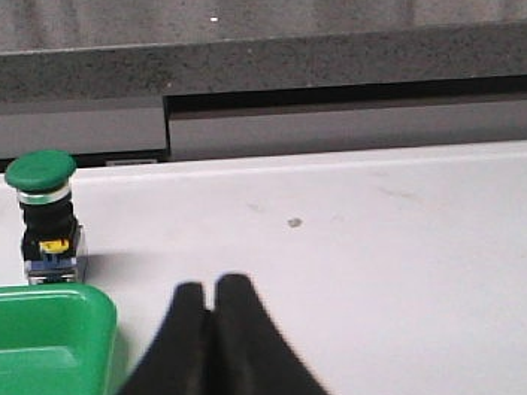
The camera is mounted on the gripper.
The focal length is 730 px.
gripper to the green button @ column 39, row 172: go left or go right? left
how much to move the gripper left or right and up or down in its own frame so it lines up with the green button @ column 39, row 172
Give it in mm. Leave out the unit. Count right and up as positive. -95, -88
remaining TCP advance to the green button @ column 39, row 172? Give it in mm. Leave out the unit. 267
